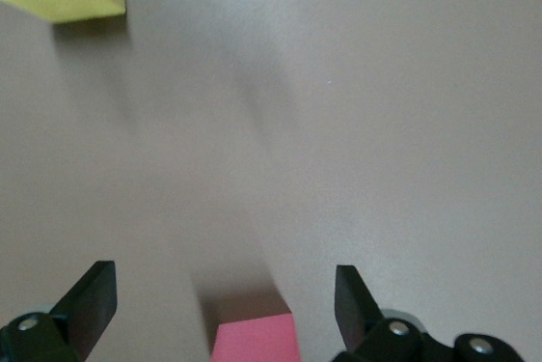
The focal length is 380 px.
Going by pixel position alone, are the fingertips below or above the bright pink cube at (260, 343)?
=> above
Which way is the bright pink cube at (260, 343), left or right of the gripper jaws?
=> right
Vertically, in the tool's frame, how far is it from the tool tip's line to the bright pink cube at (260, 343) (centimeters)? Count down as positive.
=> 8.8
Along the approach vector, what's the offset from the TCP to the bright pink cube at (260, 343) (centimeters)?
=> 9.1
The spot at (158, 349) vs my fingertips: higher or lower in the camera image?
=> lower
